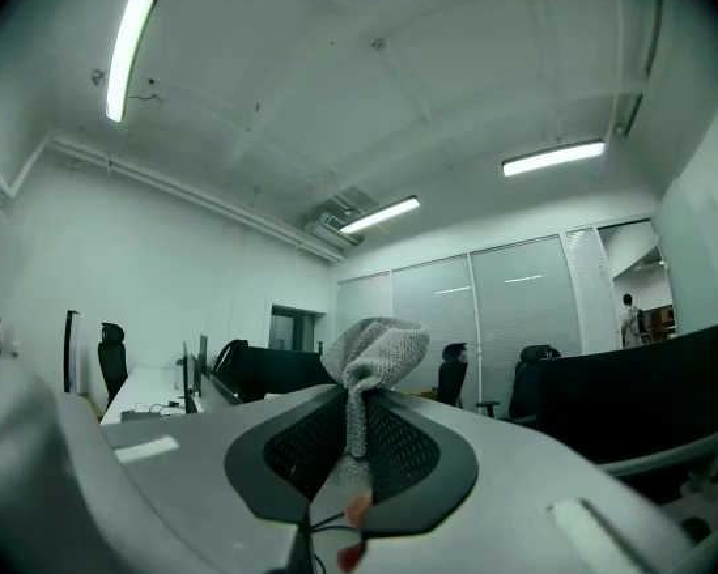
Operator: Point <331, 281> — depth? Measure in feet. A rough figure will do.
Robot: 13 feet.
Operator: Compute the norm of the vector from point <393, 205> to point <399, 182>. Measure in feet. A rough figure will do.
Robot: 3 feet.
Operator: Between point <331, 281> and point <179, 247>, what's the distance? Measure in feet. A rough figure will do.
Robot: 9 feet.
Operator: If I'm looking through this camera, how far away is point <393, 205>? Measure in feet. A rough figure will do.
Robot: 7 feet.
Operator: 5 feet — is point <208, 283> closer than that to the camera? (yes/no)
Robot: No.
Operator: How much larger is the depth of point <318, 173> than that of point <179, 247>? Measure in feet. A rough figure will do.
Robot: 2 feet.
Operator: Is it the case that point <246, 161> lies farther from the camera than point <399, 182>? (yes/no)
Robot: No.
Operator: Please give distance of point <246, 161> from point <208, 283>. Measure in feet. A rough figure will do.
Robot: 6 feet.
